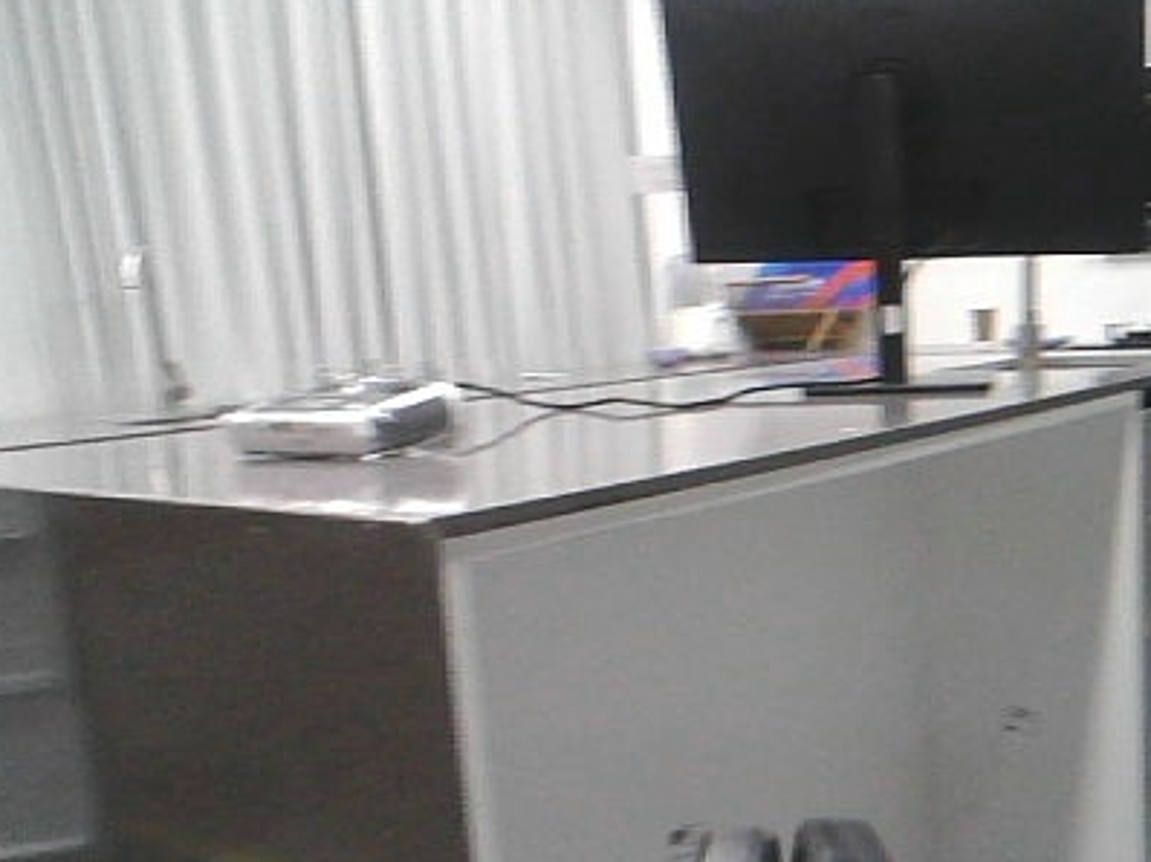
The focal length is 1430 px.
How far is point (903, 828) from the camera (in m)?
2.005
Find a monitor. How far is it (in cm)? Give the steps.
Position in the image: (921, 102)
Edges: (687, 188), (1142, 146)
Size in pixels = sqrt((1142 - 687)^2 + (188 - 146)^2) = 457 px
Physical size: about 55.6 cm
Distance from the camera = focal length * physical size / size in pixels = 1430 * 55.6 / 457 = 174.0 cm
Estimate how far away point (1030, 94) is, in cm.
167.3
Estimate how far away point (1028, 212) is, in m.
1.721
